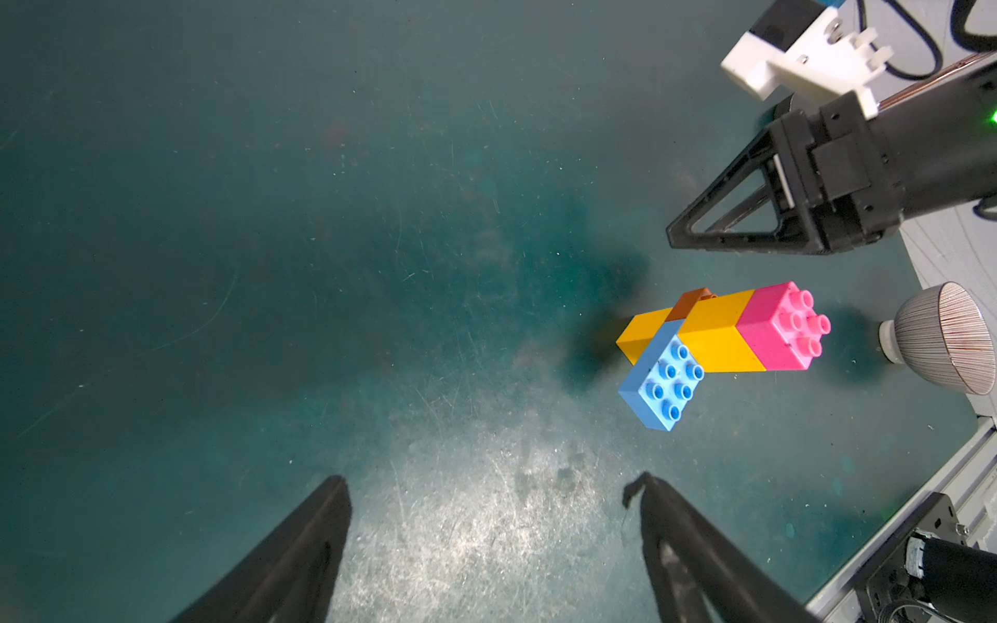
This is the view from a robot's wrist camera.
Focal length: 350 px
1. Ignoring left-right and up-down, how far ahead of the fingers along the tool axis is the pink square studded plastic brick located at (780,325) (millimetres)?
89 mm.
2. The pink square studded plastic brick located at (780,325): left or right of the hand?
Right.
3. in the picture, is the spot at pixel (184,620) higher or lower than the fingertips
Lower.
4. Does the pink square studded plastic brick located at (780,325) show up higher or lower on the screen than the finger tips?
Higher.
